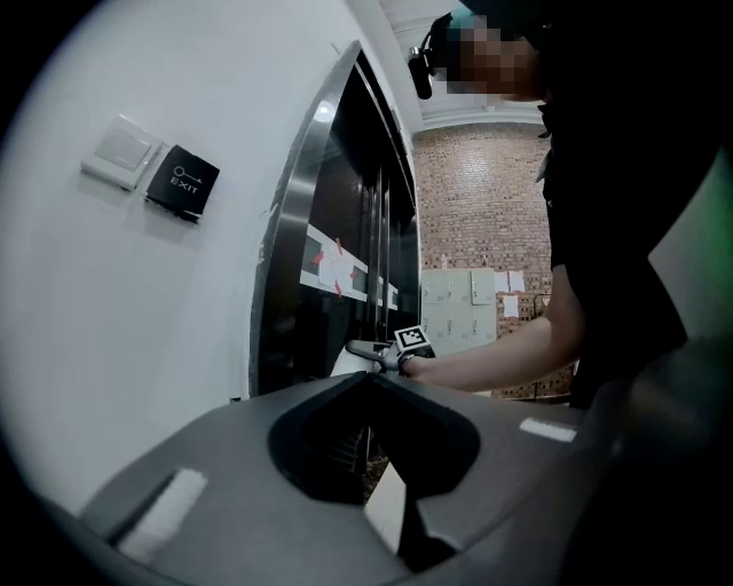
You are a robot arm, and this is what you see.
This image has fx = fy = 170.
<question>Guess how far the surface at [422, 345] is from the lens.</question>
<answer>Its depth is about 30.5 cm.</answer>
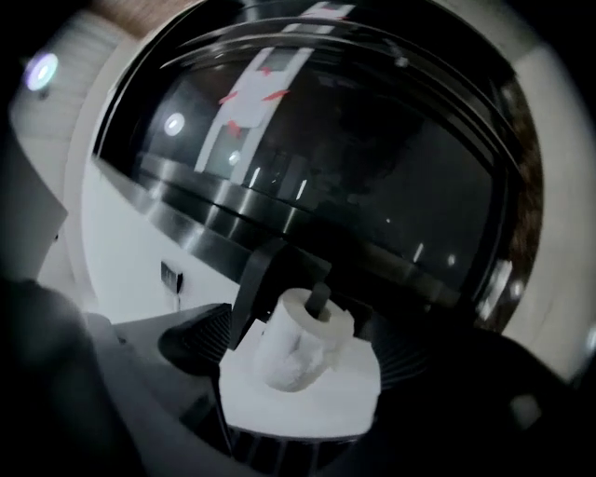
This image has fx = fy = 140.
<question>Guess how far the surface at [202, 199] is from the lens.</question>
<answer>Its depth is about 46.6 cm.</answer>
